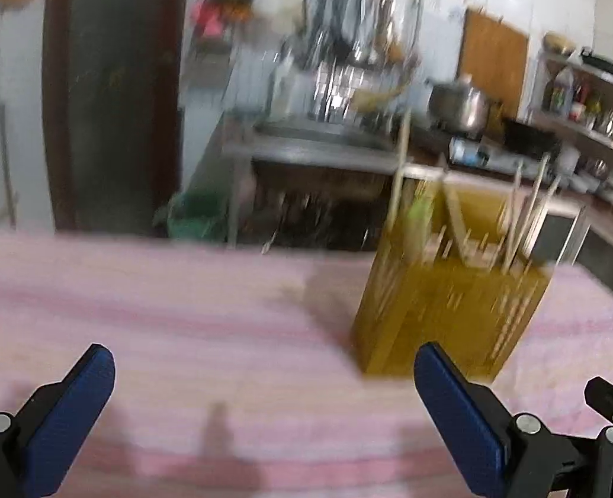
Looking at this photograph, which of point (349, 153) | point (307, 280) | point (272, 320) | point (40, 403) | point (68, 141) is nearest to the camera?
point (40, 403)

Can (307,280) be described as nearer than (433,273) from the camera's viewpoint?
No

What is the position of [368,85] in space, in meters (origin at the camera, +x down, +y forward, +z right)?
(-0.677, 1.409, 0.274)

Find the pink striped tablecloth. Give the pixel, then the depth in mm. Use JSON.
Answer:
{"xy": [174, 330], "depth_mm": 310}

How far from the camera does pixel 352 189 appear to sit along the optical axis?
1.14 metres

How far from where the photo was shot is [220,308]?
351mm

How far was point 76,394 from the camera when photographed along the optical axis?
0.07 m

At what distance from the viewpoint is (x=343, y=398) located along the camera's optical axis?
0.28m

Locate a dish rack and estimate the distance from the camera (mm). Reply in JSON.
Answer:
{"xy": [349, 21], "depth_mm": 1225}

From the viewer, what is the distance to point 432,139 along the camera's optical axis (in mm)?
1225

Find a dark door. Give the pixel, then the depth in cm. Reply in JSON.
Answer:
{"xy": [121, 64], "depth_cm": 121.5}

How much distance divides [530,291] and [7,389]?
1.441 feet

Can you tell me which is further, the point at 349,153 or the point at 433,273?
the point at 349,153

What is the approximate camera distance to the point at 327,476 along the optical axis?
220mm

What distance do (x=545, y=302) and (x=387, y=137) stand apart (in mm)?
1064

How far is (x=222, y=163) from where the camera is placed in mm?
1489

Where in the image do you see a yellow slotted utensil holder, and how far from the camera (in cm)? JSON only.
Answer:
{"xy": [446, 307], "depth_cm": 27.6}

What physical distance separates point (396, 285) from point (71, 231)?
1.75 metres

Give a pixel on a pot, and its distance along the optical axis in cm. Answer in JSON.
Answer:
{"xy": [461, 108], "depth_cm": 115.8}

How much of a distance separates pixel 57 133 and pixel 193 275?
1420 millimetres

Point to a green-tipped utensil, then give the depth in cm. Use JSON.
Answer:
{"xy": [420, 215], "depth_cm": 22.5}

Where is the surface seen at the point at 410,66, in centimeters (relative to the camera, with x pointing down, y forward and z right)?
(-77.3, 138.6, 46.5)

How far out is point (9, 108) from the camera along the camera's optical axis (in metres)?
1.14
